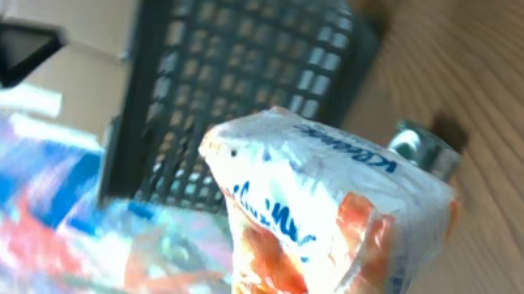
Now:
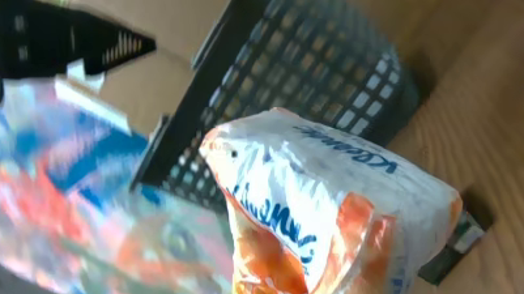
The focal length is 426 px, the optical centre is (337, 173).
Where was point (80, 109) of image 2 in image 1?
[45, 139]
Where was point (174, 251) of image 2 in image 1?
[178, 263]
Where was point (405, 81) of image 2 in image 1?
[360, 26]
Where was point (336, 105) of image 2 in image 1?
[290, 66]
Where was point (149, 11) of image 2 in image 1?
[87, 20]
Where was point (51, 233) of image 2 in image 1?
[52, 272]
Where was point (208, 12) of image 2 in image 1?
hidden
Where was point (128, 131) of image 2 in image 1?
[100, 151]
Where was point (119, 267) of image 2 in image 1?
[129, 290]
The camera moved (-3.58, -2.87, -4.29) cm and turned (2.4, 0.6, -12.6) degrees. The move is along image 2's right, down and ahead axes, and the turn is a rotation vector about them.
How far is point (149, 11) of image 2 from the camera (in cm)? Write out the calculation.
Match in image 1: (87, 20)
Lens distortion: small
Corrected for the turn = (87, 20) rotated by (-2.4, -0.6, 12.6) degrees = (122, -12)
Disparity in x = 122 - 149 = -27 px
Pixels from centre = 122 - 337 = -215 px
Depth = (focal length · move right - pixels from centre · move ahead) / disparity = (426 · (-3.58) - (-215) · (-4.29)) / (-27) = (-1525.08 - 922.35) / (-27) = -2447.43 / (-27) = 90.6 cm
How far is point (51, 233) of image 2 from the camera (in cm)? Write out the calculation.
Match in image 1: (52, 272)
Lens distortion: small
Corrected for the turn = (52, 272) rotated by (-2.4, -0.6, 12.6) degrees = (26, 225)
Disparity in x = 26 - 51 = -25 px
Pixels from centre = 26 - 337 = -311 px
Depth = (focal length · move right - pixels from centre · move ahead) / disparity = (426 · (-3.58) - (-311) · (-4.29)) / (-25) = (-1525.08 - 1334.19) / (-25) = -2859.27 / (-25) = 114.4 cm
